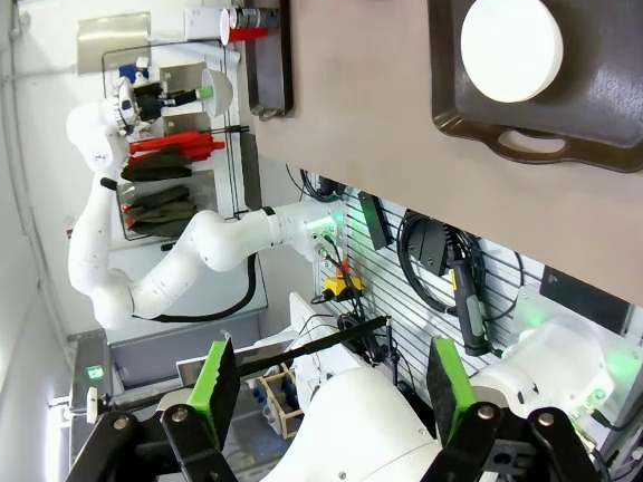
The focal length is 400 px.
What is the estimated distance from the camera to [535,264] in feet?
1.870

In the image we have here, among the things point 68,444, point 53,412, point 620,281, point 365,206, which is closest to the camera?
point 620,281

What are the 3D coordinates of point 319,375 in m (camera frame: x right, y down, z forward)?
(-0.006, 0.455, 1.319)

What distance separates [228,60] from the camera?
3.985 m

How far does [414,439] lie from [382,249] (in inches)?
24.42

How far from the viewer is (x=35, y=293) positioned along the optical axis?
3.481m

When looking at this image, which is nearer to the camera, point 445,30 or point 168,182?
point 445,30

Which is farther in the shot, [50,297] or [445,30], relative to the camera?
[50,297]

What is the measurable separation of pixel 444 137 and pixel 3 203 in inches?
164.54

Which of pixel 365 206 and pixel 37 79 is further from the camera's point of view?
pixel 37 79

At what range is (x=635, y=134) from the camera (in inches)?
10.66

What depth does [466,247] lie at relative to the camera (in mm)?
689

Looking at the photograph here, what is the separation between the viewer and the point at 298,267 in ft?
11.428

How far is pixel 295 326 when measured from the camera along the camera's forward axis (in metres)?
1.384

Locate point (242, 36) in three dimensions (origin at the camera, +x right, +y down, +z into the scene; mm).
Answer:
(-202, -525, 935)

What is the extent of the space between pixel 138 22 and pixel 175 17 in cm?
41.1

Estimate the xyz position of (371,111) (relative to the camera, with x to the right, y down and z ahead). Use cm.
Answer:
(8.2, -21.4, 63.9)

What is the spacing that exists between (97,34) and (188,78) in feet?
3.898

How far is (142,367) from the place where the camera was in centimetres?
448.5

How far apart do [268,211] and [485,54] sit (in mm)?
845

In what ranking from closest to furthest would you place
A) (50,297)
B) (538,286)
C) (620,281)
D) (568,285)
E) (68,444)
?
(620,281) → (568,285) → (538,286) → (68,444) → (50,297)

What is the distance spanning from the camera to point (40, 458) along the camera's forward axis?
8.205 feet

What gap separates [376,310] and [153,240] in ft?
11.989
